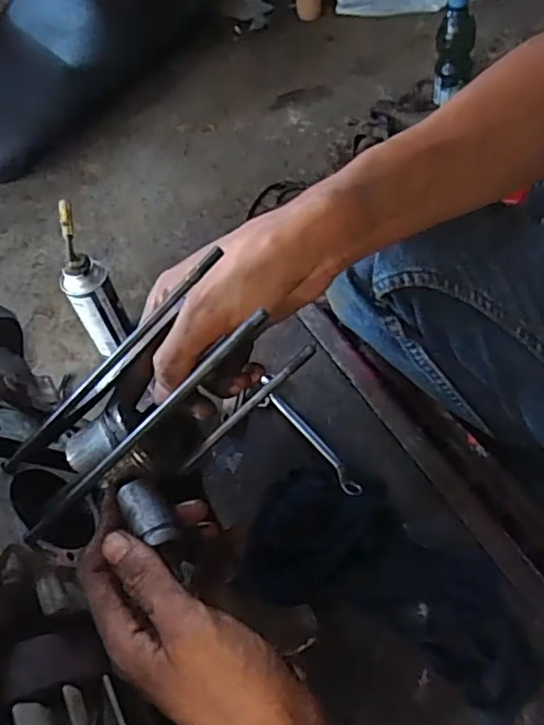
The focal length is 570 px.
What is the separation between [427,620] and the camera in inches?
14.22

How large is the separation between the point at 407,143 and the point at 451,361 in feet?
0.580

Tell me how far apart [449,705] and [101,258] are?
94.1 cm

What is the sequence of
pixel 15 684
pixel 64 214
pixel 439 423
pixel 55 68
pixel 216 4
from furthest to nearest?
1. pixel 216 4
2. pixel 55 68
3. pixel 64 214
4. pixel 439 423
5. pixel 15 684

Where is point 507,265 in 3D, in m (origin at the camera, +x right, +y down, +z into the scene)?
(0.163, -0.065, 0.399)

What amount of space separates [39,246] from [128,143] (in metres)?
0.323

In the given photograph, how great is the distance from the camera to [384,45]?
4.267 ft

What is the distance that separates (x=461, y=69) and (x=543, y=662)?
1.002 metres

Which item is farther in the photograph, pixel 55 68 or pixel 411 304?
pixel 55 68

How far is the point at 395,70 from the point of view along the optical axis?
4.104 ft

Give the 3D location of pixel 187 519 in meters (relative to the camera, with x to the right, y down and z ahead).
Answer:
(-0.047, 0.088, 0.310)

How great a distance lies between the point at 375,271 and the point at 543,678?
28.1cm

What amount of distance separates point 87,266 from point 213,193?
384 mm

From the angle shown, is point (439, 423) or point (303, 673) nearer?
point (303, 673)

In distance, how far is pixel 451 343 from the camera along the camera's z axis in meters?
0.422

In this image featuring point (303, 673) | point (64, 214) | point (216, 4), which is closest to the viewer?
point (303, 673)

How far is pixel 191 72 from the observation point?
52.28 inches

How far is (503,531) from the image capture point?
0.403 m

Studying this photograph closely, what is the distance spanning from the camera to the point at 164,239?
41.95 inches

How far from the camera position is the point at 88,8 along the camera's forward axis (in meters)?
1.262

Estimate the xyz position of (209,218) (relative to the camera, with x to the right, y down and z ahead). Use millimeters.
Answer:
(-118, -266, 1083)

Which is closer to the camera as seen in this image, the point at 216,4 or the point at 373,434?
the point at 373,434

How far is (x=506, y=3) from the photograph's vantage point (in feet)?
4.412
